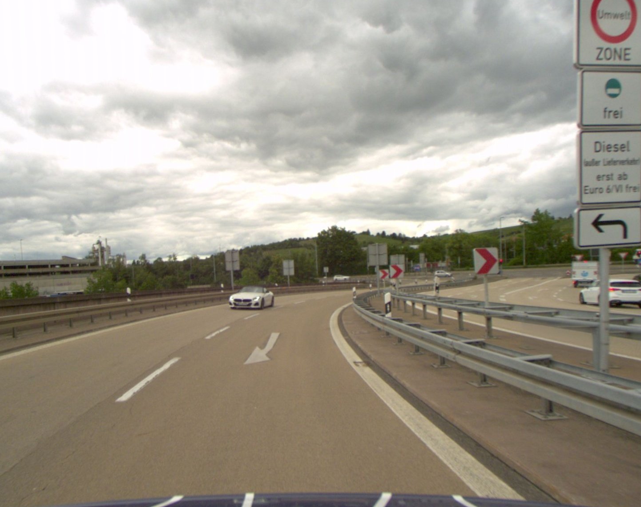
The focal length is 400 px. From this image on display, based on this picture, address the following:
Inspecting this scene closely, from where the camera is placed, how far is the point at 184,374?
276 inches

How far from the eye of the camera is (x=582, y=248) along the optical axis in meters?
4.56

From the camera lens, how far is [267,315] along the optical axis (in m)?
18.5

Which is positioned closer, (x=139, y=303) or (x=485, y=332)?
(x=485, y=332)

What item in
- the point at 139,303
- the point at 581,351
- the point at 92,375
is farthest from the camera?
the point at 139,303

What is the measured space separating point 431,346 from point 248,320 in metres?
11.3

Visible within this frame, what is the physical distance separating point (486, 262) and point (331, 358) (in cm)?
355

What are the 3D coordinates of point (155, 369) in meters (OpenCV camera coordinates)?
(-3.26, 2.25, 7.27)

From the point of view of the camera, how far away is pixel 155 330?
12914mm

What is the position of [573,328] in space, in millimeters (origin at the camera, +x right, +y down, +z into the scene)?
(3288, 1047, 6076)

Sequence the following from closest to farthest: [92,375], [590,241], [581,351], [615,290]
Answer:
1. [590,241]
2. [92,375]
3. [581,351]
4. [615,290]

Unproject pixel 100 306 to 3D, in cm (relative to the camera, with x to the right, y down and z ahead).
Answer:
(-920, 218, 1533)

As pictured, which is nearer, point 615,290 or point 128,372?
point 128,372

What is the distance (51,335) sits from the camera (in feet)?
35.4

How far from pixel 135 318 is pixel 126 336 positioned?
5.13m

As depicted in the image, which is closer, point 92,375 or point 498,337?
point 92,375

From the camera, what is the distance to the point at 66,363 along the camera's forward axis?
7.53 meters

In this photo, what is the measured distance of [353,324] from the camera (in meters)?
15.0

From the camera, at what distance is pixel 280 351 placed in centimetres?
946

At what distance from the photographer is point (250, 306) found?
70.1 feet

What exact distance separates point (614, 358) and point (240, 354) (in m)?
6.92

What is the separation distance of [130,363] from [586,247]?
7.59m

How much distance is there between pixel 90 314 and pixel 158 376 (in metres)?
7.65
